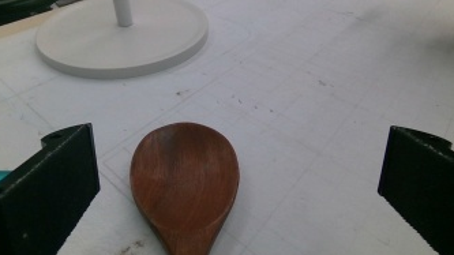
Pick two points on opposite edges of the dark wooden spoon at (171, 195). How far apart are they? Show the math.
Actual size ≈ 6.5 cm
Endpoints: (131, 180), (225, 217)
Size in the image = √((225 - 131)² + (217 - 180)²) = 101 px
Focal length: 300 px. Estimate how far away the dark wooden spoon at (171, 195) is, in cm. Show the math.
Distance from the camera = focal length × actual size / size in the image = 300 × 6.5 / 101 = 19.3 cm
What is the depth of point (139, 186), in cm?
19.1
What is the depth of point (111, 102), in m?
0.274
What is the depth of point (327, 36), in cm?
38.1
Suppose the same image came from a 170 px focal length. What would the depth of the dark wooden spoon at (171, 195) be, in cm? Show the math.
Distance from the camera = focal length × actual size / size in the image = 170 × 6.5 / 101 = 10.9 cm
